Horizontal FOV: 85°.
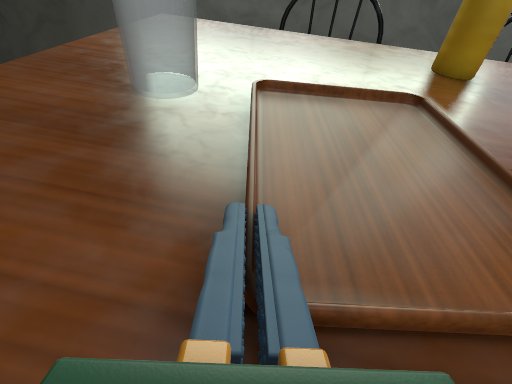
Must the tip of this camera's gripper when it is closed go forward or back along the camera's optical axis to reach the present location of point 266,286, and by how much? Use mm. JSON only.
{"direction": "back", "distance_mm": 71}

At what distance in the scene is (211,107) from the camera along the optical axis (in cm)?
31.3

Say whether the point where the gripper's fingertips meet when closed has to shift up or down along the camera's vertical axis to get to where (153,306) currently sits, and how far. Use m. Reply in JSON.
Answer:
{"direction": "down", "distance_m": 0.042}

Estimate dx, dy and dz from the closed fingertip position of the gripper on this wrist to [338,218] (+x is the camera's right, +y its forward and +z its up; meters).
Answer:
(0.059, 0.019, -0.003)

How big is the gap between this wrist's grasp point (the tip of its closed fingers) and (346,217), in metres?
0.068

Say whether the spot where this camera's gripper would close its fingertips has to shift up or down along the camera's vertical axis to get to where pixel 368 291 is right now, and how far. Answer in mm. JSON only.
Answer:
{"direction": "down", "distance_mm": 38}

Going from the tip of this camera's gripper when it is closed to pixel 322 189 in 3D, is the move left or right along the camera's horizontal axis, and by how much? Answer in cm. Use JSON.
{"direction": "right", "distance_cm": 5.3}

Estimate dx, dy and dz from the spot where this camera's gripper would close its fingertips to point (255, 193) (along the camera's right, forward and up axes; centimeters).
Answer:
(0.3, 2.4, 1.3)

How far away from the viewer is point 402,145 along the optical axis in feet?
0.895

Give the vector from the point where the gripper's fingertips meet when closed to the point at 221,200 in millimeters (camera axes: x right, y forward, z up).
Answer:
(-21, 31, 8)

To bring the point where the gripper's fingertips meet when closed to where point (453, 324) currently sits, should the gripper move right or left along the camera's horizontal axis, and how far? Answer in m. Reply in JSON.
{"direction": "right", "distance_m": 0.095}

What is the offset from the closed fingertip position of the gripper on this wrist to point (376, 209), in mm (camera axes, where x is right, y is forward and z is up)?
(89, 29, 2)

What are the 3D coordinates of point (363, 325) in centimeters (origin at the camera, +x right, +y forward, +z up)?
(5.0, 13.0, -6.2)

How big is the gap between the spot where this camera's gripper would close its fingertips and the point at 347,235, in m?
0.063

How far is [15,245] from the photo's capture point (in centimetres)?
15.6

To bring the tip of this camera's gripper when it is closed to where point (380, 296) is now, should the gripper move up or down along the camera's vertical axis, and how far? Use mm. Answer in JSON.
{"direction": "down", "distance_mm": 40}

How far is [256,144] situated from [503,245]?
188mm

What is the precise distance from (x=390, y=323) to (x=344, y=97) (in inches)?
11.60

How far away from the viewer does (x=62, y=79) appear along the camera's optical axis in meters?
0.335

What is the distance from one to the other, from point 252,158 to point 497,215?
0.604 ft
